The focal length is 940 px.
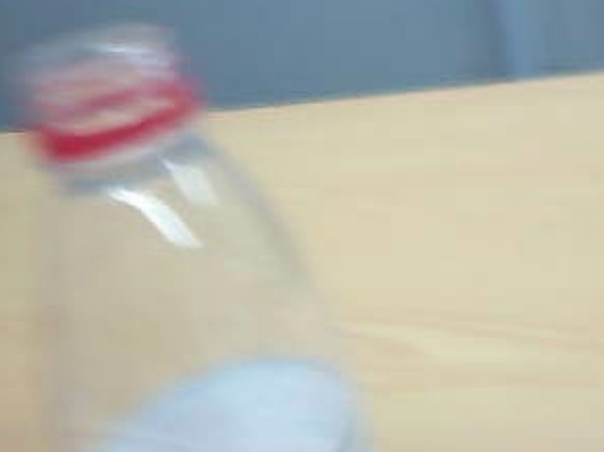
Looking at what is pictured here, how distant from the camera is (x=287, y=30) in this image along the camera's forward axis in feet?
7.14

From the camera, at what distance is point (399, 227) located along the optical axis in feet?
1.92

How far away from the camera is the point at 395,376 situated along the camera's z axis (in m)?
0.45

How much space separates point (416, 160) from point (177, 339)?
0.48m

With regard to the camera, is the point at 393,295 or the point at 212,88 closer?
the point at 393,295

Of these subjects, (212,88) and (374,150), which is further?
(212,88)

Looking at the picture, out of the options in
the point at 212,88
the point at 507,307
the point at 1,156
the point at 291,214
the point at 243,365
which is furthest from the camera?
the point at 212,88

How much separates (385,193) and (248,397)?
0.43 m

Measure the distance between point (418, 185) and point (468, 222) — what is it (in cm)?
7.7

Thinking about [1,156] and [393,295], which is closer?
[393,295]

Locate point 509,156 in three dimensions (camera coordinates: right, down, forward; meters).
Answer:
(0.143, -0.048, 0.641)

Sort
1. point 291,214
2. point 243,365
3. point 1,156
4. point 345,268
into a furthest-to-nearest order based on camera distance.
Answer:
1. point 1,156
2. point 291,214
3. point 345,268
4. point 243,365

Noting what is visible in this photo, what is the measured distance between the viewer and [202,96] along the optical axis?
235.3 centimetres

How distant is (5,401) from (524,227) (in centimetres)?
30.4

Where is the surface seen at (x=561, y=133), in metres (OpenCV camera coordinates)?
(0.182, -0.065, 0.652)

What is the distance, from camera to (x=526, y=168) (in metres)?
0.62

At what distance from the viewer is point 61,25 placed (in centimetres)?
242.3

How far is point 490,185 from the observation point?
0.61 meters

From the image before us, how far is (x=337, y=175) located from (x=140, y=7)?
173.8 centimetres

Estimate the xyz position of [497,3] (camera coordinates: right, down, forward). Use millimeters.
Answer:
(410, -469, 1946)

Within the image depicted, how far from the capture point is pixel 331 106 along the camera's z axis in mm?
838

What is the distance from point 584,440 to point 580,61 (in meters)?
1.68

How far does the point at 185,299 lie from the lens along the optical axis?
0.21 m
